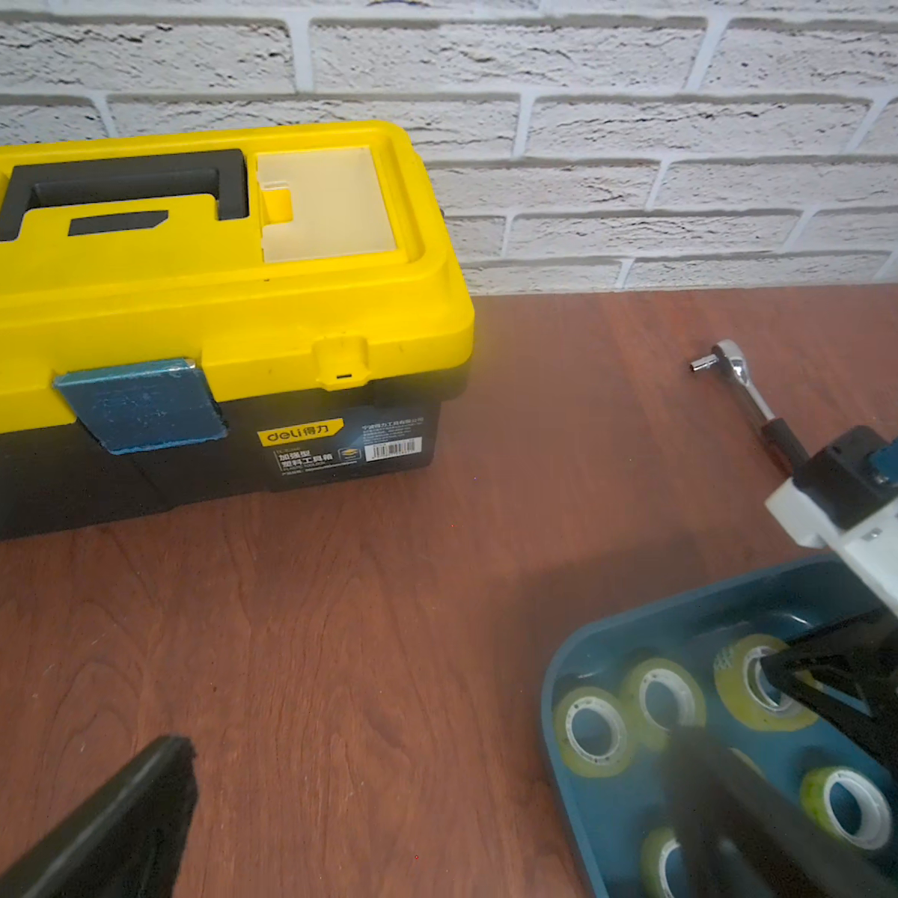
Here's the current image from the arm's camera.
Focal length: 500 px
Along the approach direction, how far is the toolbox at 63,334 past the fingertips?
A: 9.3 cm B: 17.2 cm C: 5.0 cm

B

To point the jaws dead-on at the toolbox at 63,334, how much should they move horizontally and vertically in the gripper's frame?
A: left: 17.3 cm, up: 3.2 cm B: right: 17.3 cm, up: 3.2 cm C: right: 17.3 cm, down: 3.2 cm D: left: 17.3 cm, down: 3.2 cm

A

